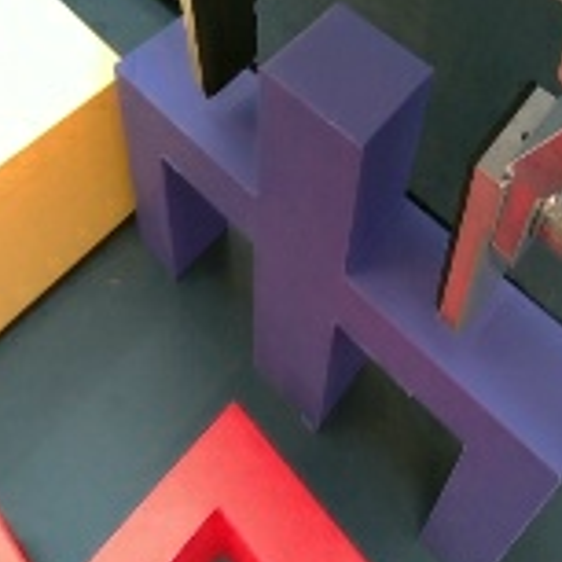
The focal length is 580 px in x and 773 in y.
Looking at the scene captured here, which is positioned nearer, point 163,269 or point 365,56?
point 365,56

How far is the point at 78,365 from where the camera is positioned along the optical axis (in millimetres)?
211

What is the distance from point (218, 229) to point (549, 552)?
151 millimetres

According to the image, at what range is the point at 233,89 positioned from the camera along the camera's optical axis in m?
0.182

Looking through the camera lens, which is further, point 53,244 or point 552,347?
point 53,244

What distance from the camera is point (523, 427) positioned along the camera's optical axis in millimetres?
131

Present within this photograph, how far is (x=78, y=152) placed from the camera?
20.3 centimetres

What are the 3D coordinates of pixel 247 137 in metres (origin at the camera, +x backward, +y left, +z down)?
(-0.172, 0.010, -0.032)

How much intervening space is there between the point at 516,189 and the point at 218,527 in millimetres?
109

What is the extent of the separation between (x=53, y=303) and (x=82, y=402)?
3.6cm

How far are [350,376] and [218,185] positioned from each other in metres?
0.073

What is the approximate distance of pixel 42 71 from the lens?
0.659 ft

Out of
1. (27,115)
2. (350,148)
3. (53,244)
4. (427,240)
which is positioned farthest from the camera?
(53,244)

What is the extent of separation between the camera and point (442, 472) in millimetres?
197

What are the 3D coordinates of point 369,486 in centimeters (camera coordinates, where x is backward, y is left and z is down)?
(-19.4, -3.0, 5.3)

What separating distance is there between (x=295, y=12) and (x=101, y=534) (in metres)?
0.188

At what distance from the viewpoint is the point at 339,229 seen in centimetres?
14.1

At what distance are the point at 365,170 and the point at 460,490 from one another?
74mm

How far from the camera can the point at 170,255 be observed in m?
0.222

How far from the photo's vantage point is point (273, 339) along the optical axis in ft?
0.635

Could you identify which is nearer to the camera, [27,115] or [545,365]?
[545,365]

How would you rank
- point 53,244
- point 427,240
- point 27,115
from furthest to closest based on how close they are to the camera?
point 53,244, point 27,115, point 427,240

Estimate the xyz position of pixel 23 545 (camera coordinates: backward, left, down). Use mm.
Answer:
(-181, 80, 62)
